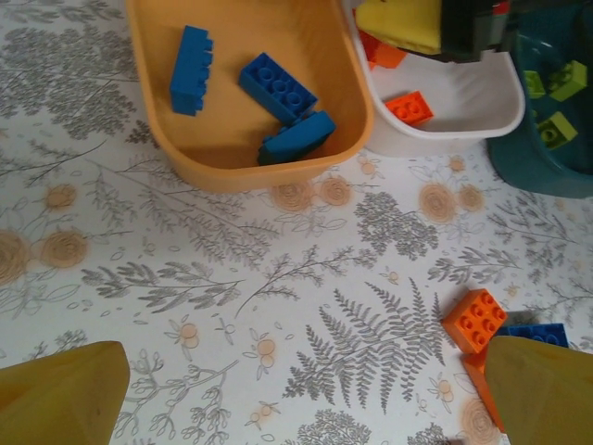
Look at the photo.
The depth gap between the teal tub @ (556, 171) and the farther white tub @ (463, 120) is 0.059 m.
The spot at (296, 89) lies at roughly 0.319 m from the camera.
Of the two, the spot at (113, 422) and the spot at (111, 165), the farther is the spot at (111, 165).
Of the spot at (363, 141) and the spot at (453, 175), the shallower in depth is the spot at (363, 141).
Between the spot at (228, 142) and the spot at (536, 95), the one that lies farther from the camera is the spot at (536, 95).
From where the picture was taken, the orange brick @ (474, 320) is about 0.304 m away.
Measured point to point, the spot at (296, 89) and the teal tub @ (556, 171) are 0.247 m apart.
